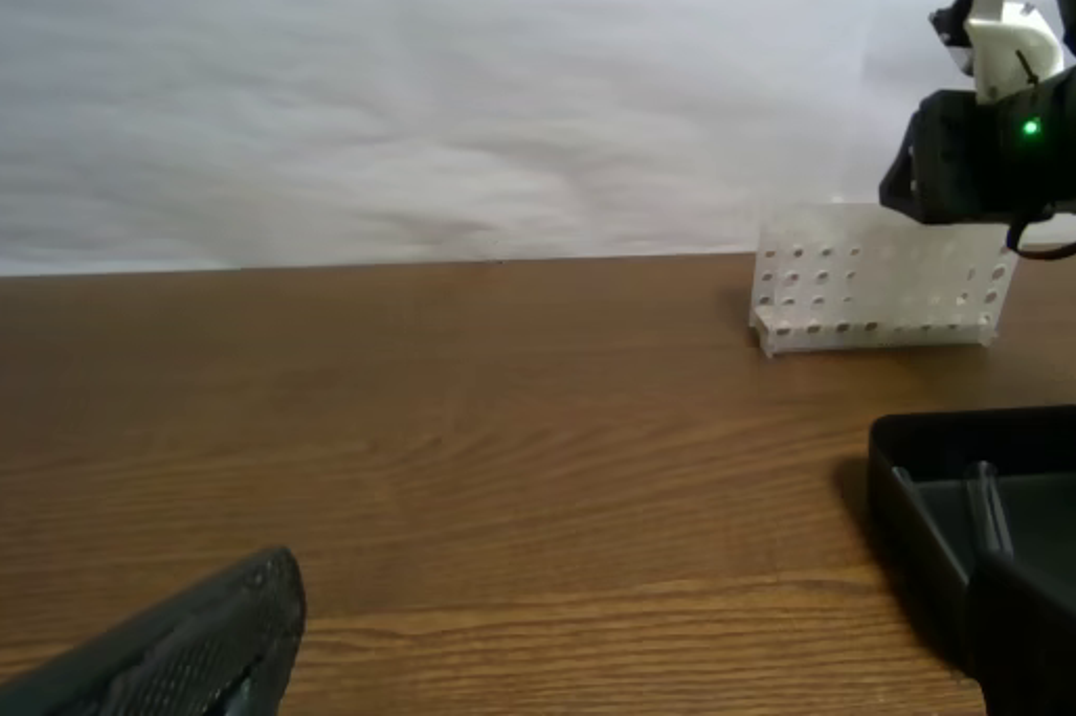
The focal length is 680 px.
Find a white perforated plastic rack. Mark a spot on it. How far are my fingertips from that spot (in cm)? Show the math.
Where the fingertips would meet: at (631, 591), depth ~ 9.7 cm
White perforated plastic rack: at (873, 279), depth ~ 47.7 cm
Forward = object depth - fingertip depth = 47.7 - 9.7 = 38.0 cm
Right of the fingertips ~ 17.1 cm
Down from the fingertips ~ -7.9 cm
Straight-line distance = sqrt(forward**2 + right**2 + down**2) = sqrt(38.0**2 + 17.1**2 + (-7.9)**2) = 42.4 cm
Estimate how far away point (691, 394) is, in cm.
44.8
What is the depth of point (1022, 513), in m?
0.35
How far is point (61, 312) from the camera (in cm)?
52.3
